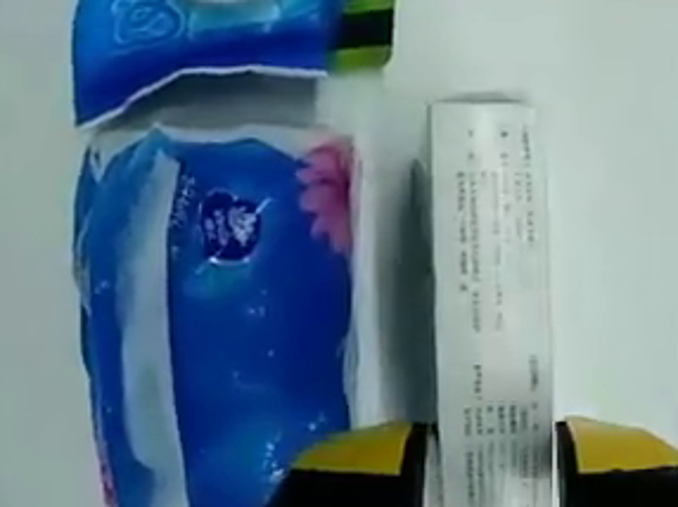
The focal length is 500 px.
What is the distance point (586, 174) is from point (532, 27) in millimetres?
63

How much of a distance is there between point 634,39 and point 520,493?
0.177m

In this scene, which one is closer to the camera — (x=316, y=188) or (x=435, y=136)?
(x=435, y=136)

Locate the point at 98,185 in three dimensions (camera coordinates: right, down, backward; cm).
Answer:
(-7.2, -1.7, -13.3)

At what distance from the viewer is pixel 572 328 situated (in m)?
0.164

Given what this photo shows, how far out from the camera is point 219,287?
0.393 feet

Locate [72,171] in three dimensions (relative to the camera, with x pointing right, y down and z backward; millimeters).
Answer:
(-116, -30, -189)

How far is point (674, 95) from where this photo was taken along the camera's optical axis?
0.161 meters

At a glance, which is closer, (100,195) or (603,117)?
(100,195)

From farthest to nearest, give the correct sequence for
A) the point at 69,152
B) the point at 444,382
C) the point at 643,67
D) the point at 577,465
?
the point at 69,152, the point at 643,67, the point at 444,382, the point at 577,465

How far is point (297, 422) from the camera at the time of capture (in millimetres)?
125

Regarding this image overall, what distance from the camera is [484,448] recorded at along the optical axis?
10.5cm

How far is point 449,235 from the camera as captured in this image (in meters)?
0.110

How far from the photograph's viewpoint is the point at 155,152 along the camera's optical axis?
0.128 meters

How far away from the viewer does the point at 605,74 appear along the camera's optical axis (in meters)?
0.165

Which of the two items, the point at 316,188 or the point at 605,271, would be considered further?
the point at 605,271

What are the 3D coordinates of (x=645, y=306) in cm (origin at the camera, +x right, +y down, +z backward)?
(11.3, 2.3, -16.1)

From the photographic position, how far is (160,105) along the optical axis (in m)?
0.185

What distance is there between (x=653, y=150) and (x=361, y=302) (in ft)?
0.413

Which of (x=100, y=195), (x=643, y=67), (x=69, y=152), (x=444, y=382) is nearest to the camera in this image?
(x=444, y=382)

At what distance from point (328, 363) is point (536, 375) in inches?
2.17

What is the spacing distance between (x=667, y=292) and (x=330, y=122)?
0.143m
